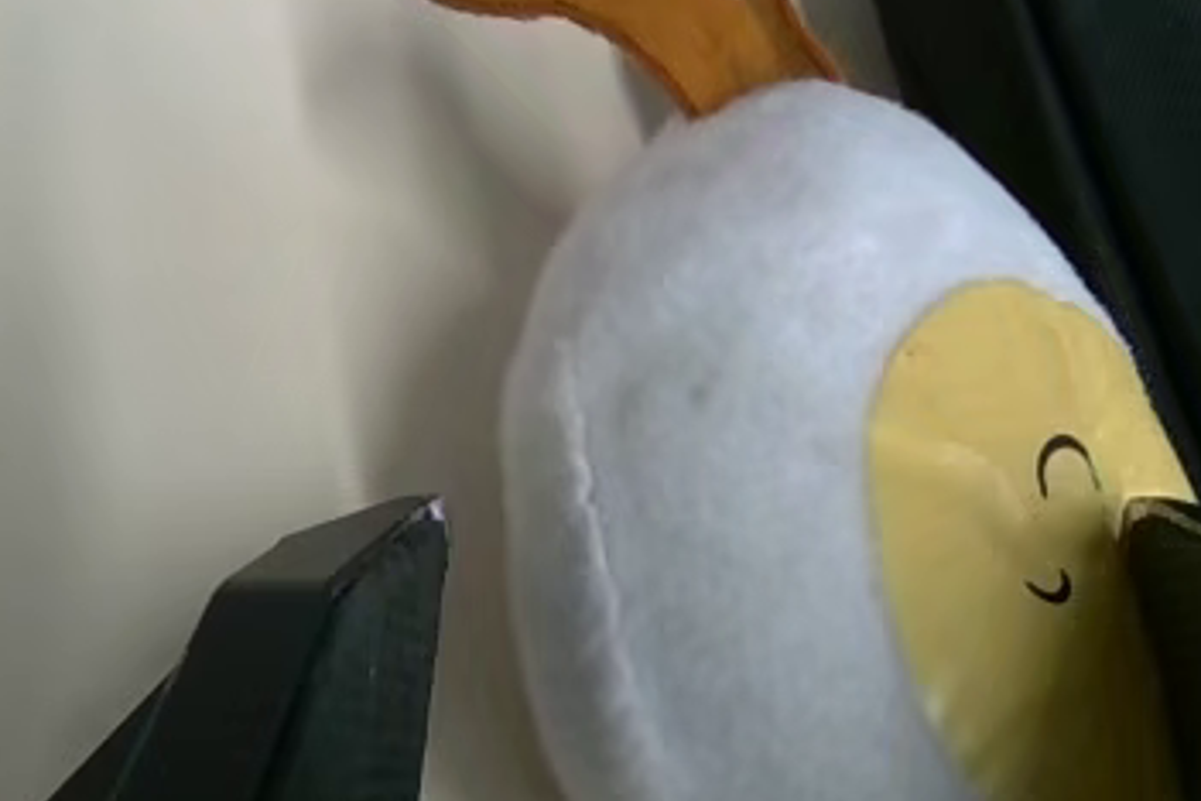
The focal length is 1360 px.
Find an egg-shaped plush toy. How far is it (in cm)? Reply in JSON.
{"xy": [836, 717], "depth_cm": 8.9}
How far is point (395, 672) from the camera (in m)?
0.087
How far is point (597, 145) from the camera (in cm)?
14.7
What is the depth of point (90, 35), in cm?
12.7
